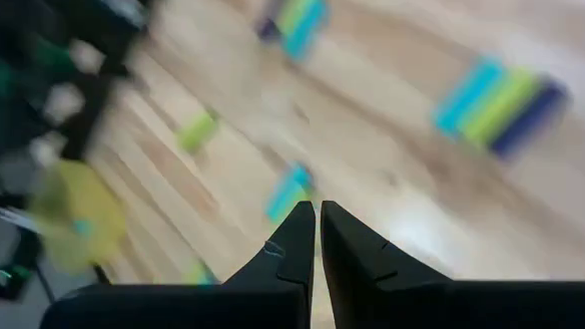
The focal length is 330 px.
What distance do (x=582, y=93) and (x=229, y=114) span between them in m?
0.393

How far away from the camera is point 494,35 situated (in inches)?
12.28

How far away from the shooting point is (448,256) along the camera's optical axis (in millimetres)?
322

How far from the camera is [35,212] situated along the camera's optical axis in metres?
0.627

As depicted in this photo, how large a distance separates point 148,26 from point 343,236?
63.1cm

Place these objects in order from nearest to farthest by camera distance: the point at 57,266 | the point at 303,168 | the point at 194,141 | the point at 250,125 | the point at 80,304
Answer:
the point at 80,304, the point at 303,168, the point at 250,125, the point at 194,141, the point at 57,266

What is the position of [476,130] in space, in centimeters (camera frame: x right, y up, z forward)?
(17.2, 3.1, 30.3)

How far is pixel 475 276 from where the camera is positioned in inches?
12.17

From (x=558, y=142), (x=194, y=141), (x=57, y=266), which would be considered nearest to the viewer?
(x=558, y=142)

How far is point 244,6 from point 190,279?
1.350ft

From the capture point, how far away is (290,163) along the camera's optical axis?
416mm

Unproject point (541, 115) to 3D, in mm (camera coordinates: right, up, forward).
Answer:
(216, 42, 279)

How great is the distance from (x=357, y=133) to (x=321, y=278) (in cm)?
17.5

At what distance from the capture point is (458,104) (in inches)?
12.34

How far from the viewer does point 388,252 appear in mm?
71

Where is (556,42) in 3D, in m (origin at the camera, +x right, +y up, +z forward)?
(0.236, 0.109, 0.287)

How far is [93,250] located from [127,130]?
0.228m

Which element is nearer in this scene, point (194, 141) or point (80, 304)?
point (80, 304)

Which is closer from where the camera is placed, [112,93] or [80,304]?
[80,304]

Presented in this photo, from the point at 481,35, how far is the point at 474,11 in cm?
2.7

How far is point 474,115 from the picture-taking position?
0.305 meters

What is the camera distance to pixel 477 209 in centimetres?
31.1

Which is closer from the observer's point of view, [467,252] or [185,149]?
[467,252]
